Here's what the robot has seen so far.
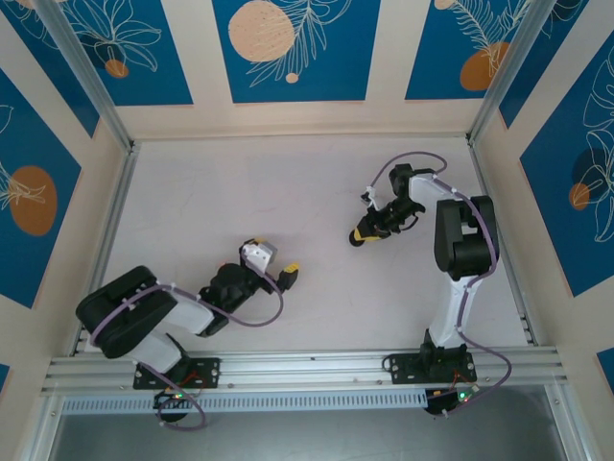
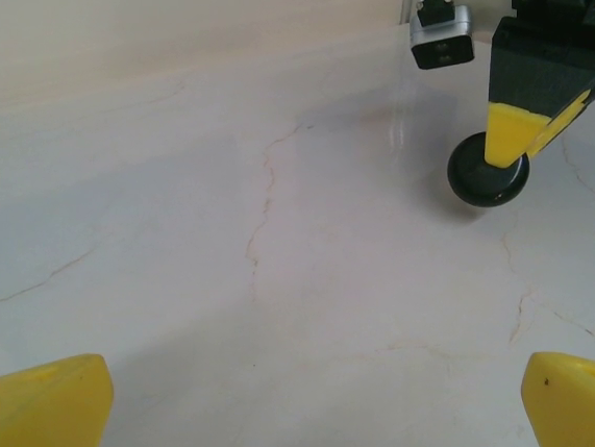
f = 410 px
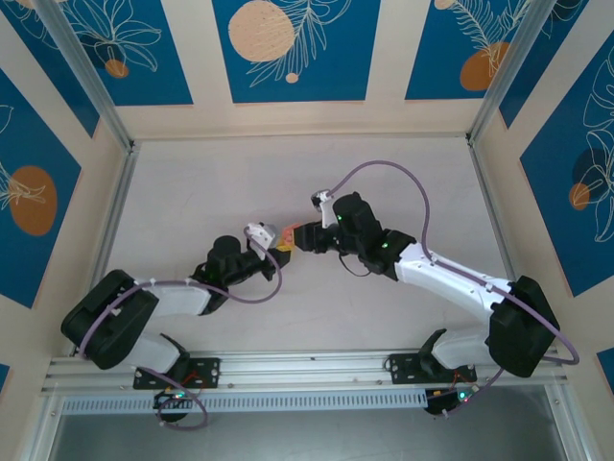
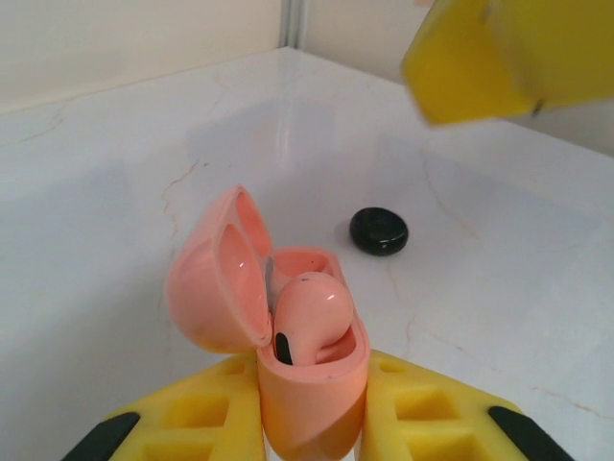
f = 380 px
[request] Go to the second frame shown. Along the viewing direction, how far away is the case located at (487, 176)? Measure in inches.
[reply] 10.0
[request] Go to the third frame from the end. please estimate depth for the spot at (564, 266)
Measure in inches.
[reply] 9.8
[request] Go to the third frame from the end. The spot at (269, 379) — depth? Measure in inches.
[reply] 7.7
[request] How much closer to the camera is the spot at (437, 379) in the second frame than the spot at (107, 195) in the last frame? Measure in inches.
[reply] 5.4
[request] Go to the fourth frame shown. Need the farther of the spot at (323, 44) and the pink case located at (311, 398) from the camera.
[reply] spot at (323, 44)
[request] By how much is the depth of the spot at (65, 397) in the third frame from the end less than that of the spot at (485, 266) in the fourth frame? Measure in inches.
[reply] 9.1
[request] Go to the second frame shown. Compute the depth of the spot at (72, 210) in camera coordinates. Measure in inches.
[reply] 11.9
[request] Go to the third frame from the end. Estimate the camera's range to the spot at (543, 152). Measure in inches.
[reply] 14.2
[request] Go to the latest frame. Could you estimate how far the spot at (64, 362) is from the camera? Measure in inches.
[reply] 8.3
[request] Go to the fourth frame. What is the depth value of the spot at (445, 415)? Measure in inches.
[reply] 2.6
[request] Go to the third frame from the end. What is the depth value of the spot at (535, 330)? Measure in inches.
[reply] 8.4
